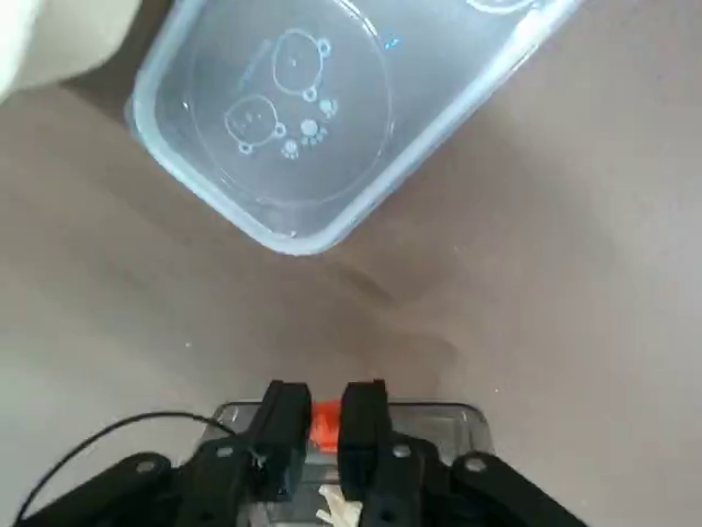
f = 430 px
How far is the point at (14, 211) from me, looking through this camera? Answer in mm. 227 mm
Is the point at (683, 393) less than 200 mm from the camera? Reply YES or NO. NO
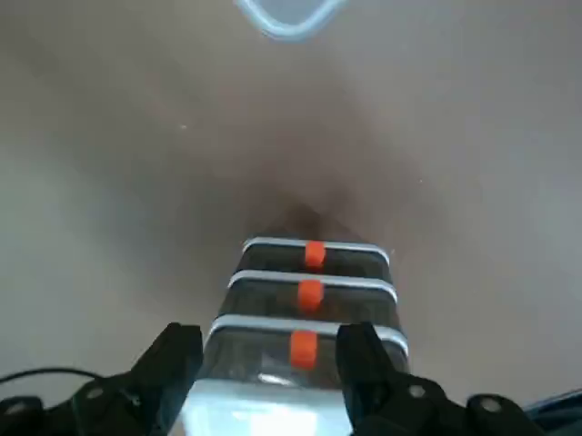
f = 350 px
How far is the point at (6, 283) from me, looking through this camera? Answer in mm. 386 mm
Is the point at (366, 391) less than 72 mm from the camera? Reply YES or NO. NO
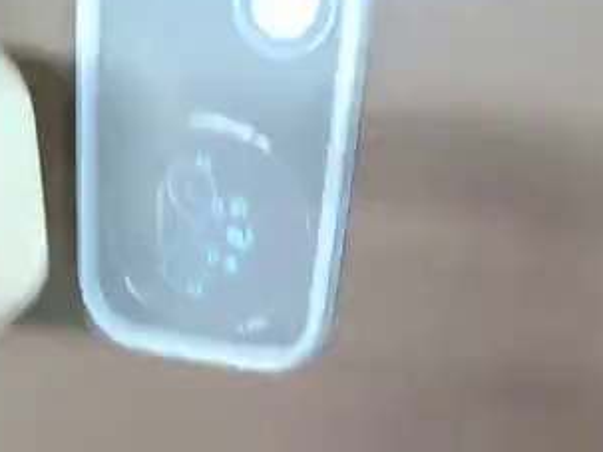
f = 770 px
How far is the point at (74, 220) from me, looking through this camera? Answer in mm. 356 mm
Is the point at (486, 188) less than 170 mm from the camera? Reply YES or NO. NO
